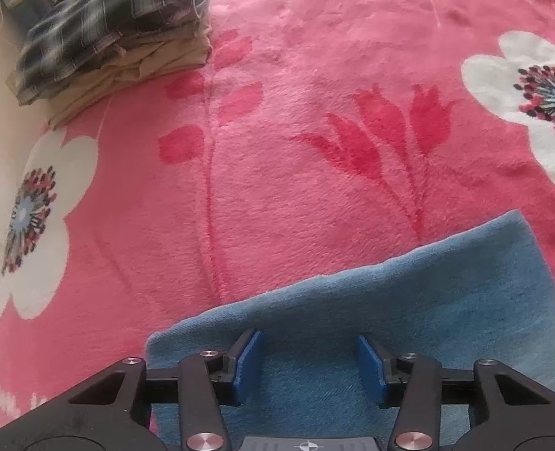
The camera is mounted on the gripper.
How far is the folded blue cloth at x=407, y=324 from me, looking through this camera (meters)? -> The folded blue cloth at x=407, y=324 sits about 0.136 meters away.
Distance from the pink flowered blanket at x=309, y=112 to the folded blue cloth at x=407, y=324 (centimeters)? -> Approximately 19.5 centimeters.
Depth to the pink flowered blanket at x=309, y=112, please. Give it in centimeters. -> Roughly 27.5 centimeters.
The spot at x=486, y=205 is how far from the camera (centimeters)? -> Its depth is about 20.3 centimeters.
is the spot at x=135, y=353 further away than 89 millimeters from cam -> yes
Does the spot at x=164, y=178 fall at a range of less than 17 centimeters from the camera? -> no
